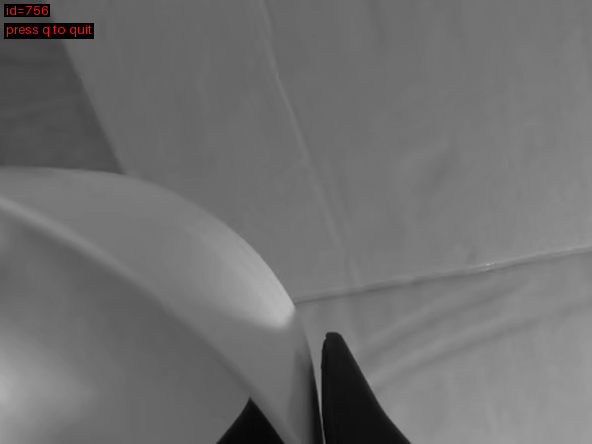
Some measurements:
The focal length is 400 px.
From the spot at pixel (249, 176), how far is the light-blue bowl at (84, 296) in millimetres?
222 millimetres

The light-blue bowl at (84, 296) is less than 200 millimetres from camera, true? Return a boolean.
true

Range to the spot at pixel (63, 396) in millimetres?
119 millimetres

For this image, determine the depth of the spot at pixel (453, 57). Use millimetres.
249 millimetres

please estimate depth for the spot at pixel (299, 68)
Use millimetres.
282 millimetres

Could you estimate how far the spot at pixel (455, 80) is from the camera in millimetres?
253 millimetres

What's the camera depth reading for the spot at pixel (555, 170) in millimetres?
253 millimetres

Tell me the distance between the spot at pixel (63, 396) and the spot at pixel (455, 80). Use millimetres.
260 millimetres

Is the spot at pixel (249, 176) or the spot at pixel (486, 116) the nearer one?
the spot at pixel (486, 116)

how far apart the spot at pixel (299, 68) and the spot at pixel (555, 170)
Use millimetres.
186 millimetres

